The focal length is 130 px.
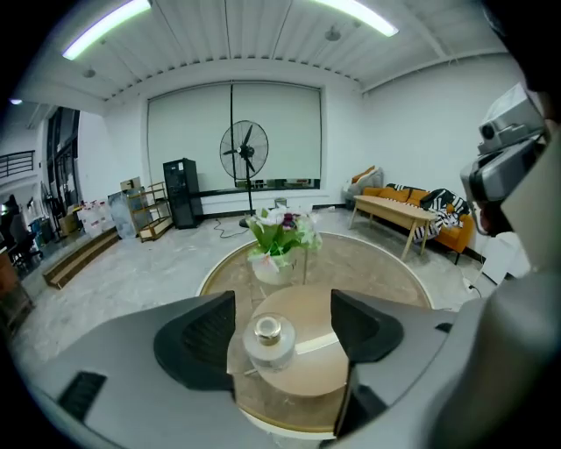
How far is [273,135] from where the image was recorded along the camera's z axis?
2246mm

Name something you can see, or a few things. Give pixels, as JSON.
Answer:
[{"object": "jar", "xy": [267, 342]}, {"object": "orange sofa", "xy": [452, 238]}]

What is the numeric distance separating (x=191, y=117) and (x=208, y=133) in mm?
509

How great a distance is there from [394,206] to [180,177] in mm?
2742

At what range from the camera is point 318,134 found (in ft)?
7.908

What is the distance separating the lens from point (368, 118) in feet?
7.205

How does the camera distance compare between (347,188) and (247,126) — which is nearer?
(247,126)

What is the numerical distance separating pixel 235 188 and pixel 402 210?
2.603 m

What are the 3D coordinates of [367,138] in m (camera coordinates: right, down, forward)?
(1.942, -1.978, 2.411)

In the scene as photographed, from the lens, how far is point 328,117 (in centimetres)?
213.5

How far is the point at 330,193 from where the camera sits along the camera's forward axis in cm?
273.5

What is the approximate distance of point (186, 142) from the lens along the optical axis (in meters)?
1.922

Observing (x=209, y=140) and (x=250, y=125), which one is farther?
(x=209, y=140)

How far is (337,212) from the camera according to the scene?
2576 mm

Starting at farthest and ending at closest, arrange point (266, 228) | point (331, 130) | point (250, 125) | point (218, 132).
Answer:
point (331, 130) → point (218, 132) → point (250, 125) → point (266, 228)

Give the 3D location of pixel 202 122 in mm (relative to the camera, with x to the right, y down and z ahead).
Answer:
(-1477, -1910, 1866)

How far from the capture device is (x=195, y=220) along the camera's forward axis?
1911 mm

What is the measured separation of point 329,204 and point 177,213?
290.2cm
